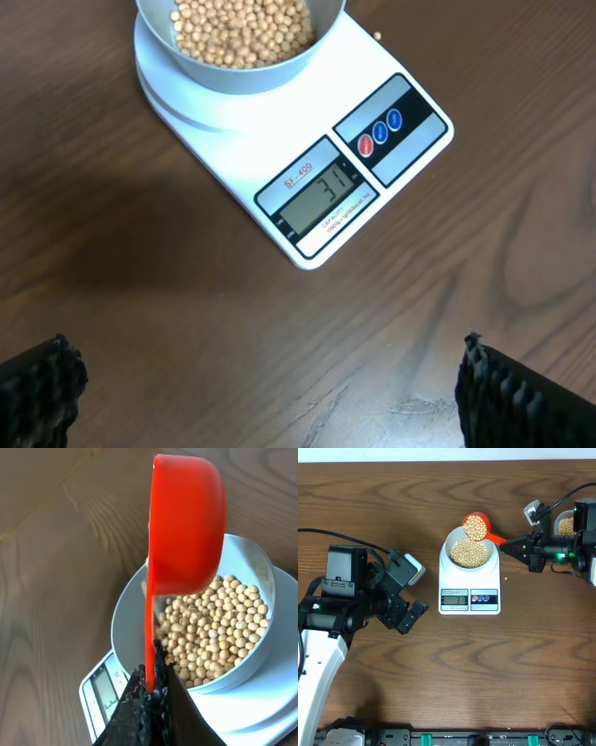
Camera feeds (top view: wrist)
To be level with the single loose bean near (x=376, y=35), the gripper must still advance 28 cm.
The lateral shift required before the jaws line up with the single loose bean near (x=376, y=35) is 8 cm to the right.
